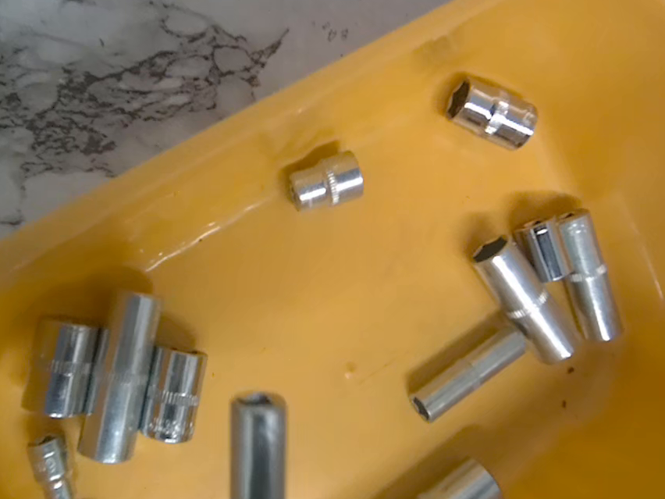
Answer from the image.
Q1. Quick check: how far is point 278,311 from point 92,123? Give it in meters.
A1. 0.081 m

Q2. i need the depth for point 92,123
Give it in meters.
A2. 0.155 m

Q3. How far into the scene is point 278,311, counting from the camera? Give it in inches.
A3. 6.8 in

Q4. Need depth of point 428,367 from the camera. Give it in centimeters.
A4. 19.5 cm

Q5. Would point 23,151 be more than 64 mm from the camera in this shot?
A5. yes

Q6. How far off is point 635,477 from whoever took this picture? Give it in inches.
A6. 7.4 in

